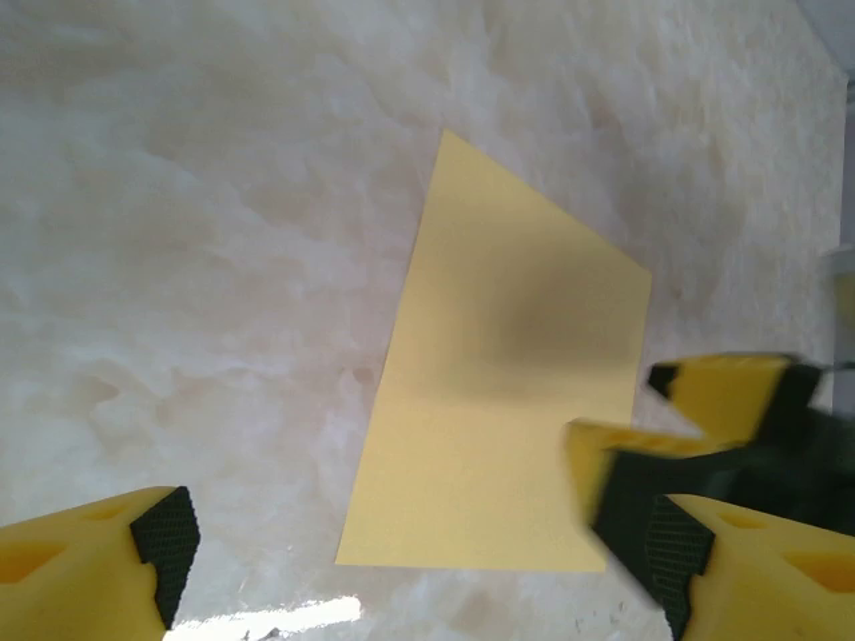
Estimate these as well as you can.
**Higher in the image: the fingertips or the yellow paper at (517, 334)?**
In the image, the yellow paper at (517, 334) appears higher than the fingertips.

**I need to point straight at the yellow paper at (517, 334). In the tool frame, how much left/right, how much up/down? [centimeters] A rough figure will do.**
You'd move 5 centimeters right and 5 centimeters down.

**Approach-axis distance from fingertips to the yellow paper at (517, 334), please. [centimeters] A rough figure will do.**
About 18 centimeters along the axis.

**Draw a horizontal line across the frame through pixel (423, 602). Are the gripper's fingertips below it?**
No.

